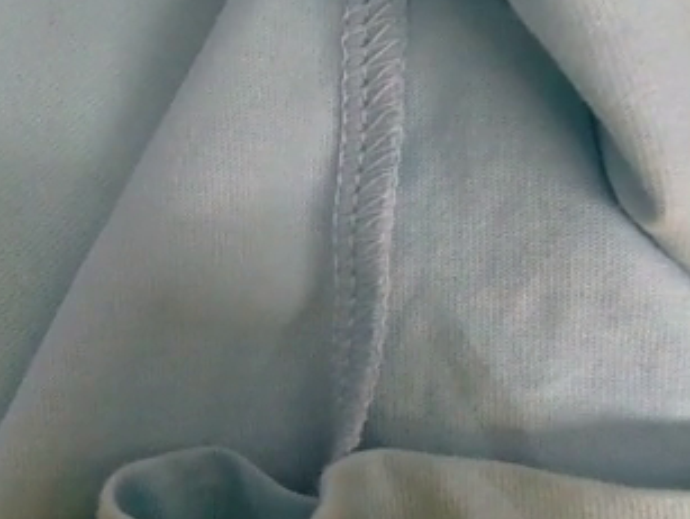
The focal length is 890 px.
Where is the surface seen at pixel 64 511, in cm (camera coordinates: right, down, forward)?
(-2.8, 2.5, 8.6)

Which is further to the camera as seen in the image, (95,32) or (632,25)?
(95,32)

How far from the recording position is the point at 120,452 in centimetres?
8.7

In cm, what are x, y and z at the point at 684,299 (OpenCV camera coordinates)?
(3.4, 0.4, 9.5)

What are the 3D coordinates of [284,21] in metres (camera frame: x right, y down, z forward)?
(-0.006, -0.025, 0.093)

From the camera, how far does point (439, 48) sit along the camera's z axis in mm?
97

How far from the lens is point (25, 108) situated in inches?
4.02

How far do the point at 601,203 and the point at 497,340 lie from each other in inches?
0.69

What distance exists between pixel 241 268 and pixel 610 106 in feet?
0.125

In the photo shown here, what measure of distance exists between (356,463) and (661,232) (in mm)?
38

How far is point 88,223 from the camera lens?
0.100m

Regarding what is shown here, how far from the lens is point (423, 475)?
0.301 feet

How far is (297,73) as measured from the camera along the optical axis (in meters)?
0.092

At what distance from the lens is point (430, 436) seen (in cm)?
9.4

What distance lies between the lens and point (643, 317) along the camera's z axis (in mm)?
94

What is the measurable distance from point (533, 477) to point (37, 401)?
0.050 meters

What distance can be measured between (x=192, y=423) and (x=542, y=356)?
0.036 m

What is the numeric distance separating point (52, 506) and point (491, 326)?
0.157 feet

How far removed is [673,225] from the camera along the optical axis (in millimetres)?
91
